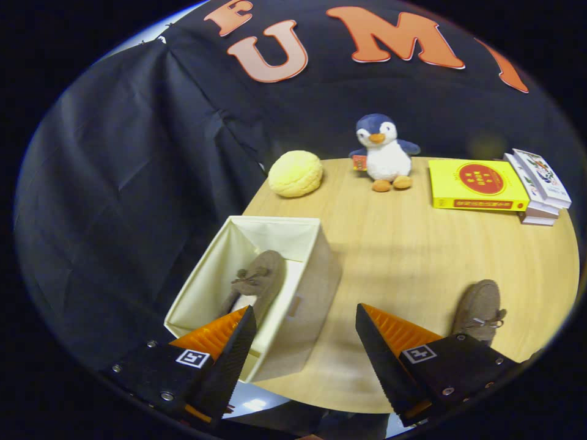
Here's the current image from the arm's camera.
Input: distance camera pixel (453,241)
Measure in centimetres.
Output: Maybe 31.7 cm.
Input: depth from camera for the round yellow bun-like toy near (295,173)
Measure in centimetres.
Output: I'd say 52.5 cm.
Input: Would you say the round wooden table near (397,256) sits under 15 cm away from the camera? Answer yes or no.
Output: No.
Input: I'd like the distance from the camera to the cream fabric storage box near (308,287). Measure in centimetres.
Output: Somewhere near 24.0 cm.
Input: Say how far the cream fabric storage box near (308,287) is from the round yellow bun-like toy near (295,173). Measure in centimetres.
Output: I'd say 37.3 cm.
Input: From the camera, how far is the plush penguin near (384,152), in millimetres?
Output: Roughly 428 mm.
